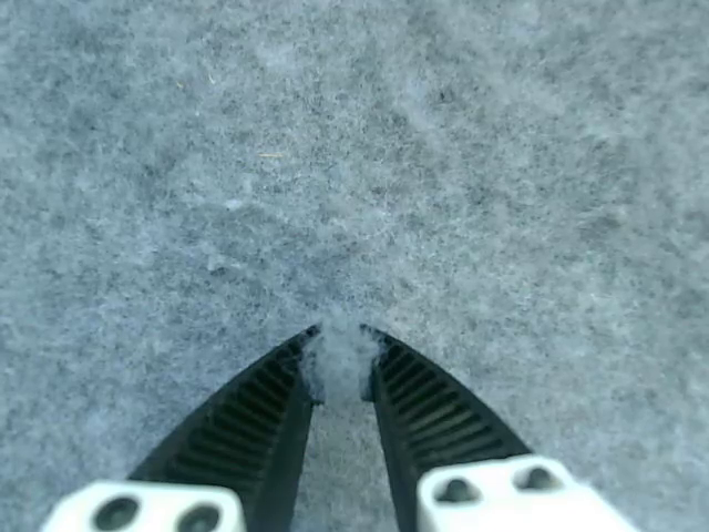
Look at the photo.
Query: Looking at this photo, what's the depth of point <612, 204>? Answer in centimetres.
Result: About 12.8 cm
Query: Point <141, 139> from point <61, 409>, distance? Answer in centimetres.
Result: About 7.7 cm
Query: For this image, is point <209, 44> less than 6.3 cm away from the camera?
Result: No
